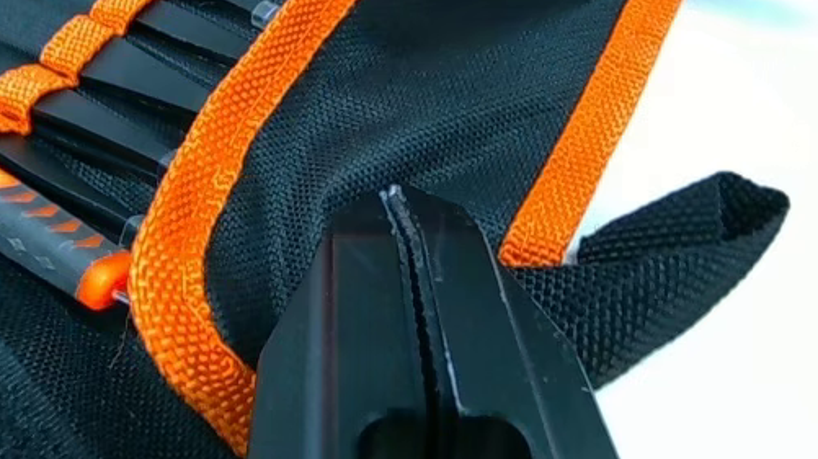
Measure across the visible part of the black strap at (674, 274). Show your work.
Real size ≈ 1.7 cm
Opposite edges: (633, 212), (701, 316)
Size in the image = √((701 − 633)² + (316 − 212)²) = 124 px
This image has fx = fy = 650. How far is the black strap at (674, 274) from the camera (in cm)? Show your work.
Depth = focal length × real size / size in the image = 650 × 1.7 / 124 = 8.9 cm
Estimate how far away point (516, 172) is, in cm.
10.3
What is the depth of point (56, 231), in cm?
9.2
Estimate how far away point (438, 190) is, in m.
0.101
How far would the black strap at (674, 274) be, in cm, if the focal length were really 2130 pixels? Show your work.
Depth = focal length × real size / size in the image = 2130 × 1.7 / 124 = 29.2 cm
